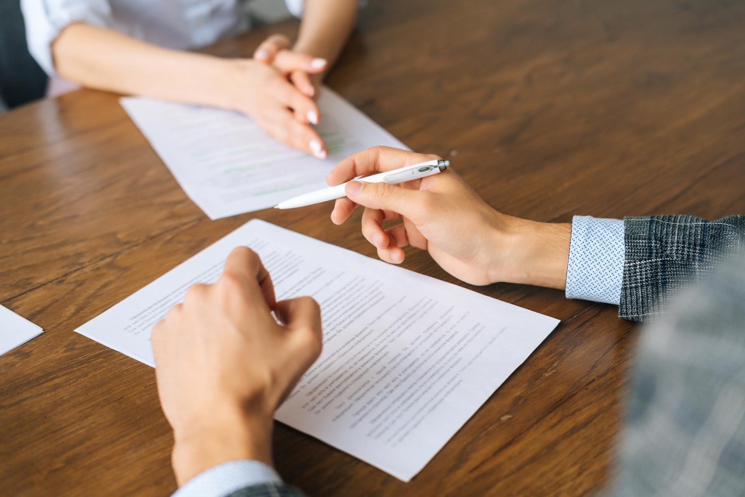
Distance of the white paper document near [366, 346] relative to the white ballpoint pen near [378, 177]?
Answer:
144 millimetres
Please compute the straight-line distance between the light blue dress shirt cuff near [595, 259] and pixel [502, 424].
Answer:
168 millimetres
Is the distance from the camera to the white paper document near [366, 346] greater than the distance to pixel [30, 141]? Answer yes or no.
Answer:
No
